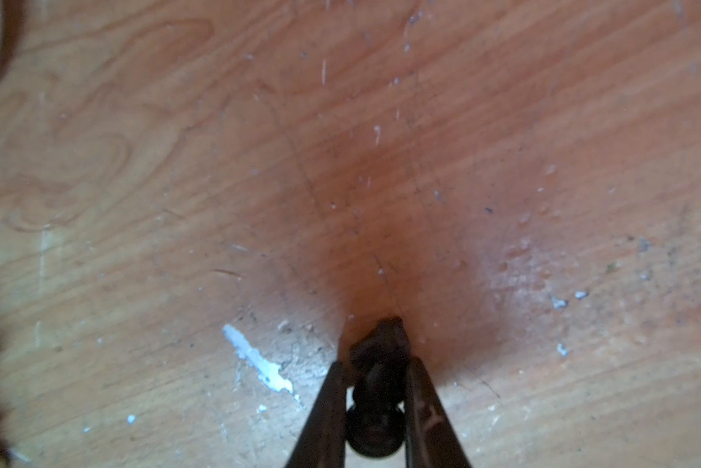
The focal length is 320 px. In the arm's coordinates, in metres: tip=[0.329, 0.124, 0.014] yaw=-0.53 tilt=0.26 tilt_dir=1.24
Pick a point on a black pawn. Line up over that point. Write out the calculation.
Black pawn: pixel (372, 432)
Spot straight below the gripper: (379, 377)
Error right in the picture ≈ -0.001 m
Error up in the picture ≈ -0.006 m
Picture right, in the arm's axes = (cos(yaw), sin(yaw)) = (cos(-0.53), sin(-0.53)) = (0.863, -0.506)
Picture up, in the arm's axes = (-sin(yaw), cos(yaw)) = (0.506, 0.863)
Move = error right * picture right + error up * picture up = -0.001 * (0.863, -0.506) + (-0.006) * (0.506, 0.863) = (-0.004, -0.005) m
Goal = tip + move = (0.329, 0.124) + (-0.004, -0.005) = (0.325, 0.119) m
Distance to move = sqrt((-0.004)^2 + (-0.005)^2) = 0.006 m
Lined up before moving (within 0.02 m)? 0.006 < 0.02, so yes
